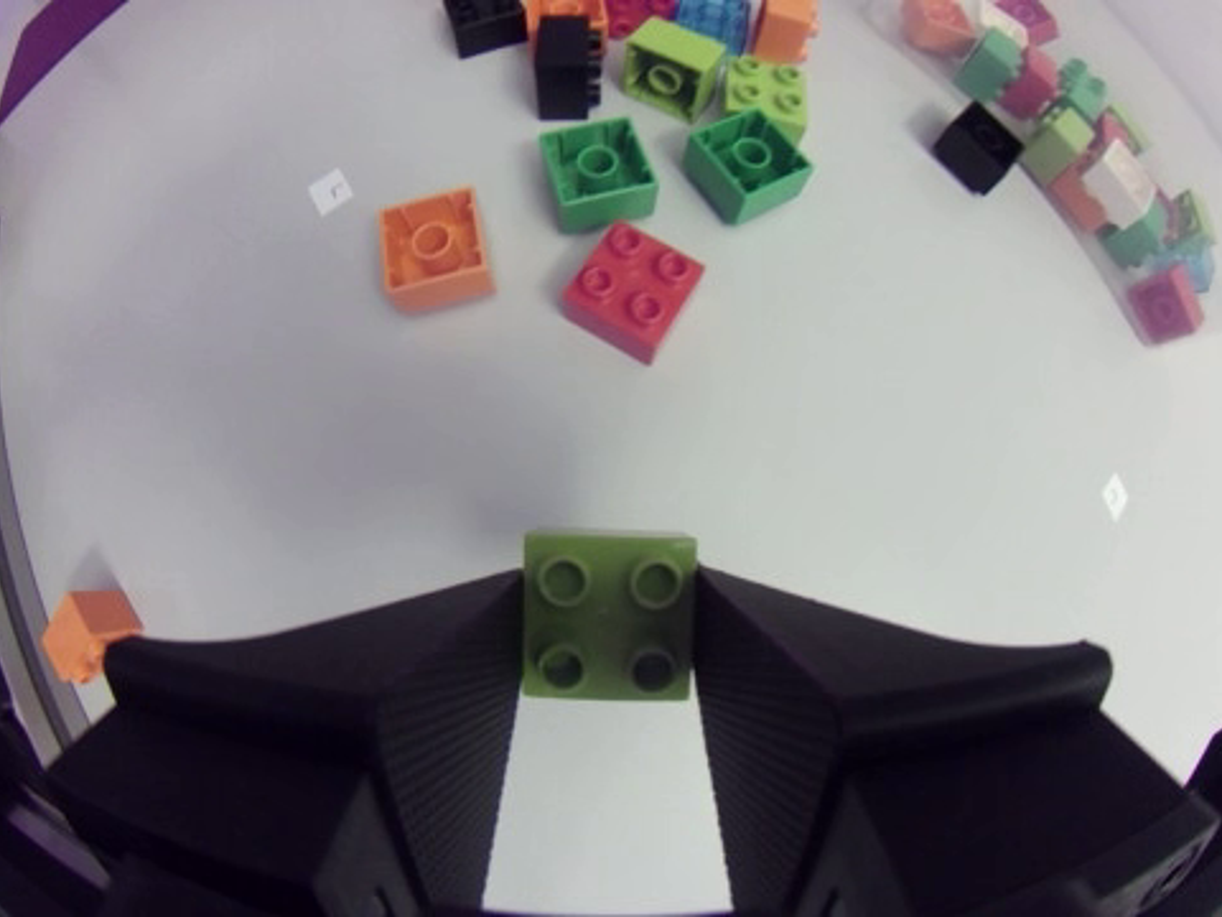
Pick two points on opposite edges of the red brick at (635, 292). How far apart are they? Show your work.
Physical size ≈ 3.0 cm
Edge pixels: (585, 262), (675, 316)
Size in pixels = √((675 - 585)² + (316 - 262)²) = 105 px
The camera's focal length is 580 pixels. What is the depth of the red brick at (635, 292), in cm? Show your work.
Depth = focal length · physical size / size in pixels = 580 · 3.0 / 105 = 16.6 cm
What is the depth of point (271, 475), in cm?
17.0
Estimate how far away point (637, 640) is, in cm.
9.6
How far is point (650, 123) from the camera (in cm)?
20.2
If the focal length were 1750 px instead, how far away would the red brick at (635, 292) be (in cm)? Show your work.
Depth = focal length · physical size / size in pixels = 1750 · 3.0 / 105 = 50.0 cm
